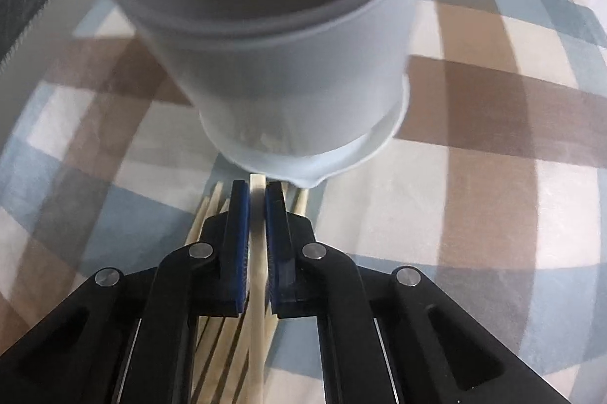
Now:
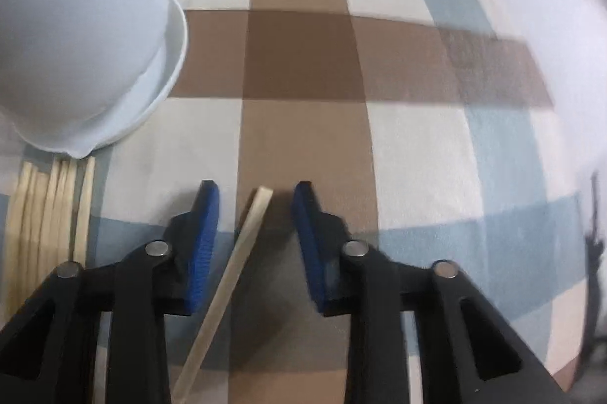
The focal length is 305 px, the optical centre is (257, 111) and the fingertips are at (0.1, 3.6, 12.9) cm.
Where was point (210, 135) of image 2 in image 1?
[421, 177]
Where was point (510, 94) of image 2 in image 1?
out of view
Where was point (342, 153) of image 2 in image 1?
[518, 202]
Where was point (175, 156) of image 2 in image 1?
[390, 194]
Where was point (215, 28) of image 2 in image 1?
[418, 75]
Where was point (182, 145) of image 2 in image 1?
[396, 184]
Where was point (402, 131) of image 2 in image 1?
[558, 186]
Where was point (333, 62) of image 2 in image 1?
[511, 119]
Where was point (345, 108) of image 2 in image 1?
[521, 163]
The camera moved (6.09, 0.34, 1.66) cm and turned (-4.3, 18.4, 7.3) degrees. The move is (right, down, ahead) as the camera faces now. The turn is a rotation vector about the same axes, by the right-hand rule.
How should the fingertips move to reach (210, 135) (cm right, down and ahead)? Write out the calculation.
Same point in image 1: (421, 177)
Lens distortion: too large to triangulate
Depth ≈ 14.1 cm
Right of the camera = (x - centre x) × depth / focal length = (210 - 257) × 14.1 / 305 = -2.2 cm
Down from the camera = (y - centre y) × depth / focal length = (135 - 111) × 14.1 / 305 = 1.1 cm
From the fingertips = (right, down, depth) - fingertips = (-2.2, 1.1, 14.1) - (0.1, 3.6, 12.9) = (-2.3, -2.5, 1.2) cm
Is that point where the fingertips would close? no
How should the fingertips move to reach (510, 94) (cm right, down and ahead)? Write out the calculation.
Same point in image 1: out of view, so can't triangulate
Depth ≈ 15.1 cm
Right of the camera ≈ 16.8 cm
Down from the camera ≈ -1.2 cm
From the fingertips = (right, down, depth) - fingertips = (16.8, -1.2, 15.1) - (0.1, 3.6, 12.9) = (16.7, -4.8, 2.2) cm
Is that point where the fingertips would close? no
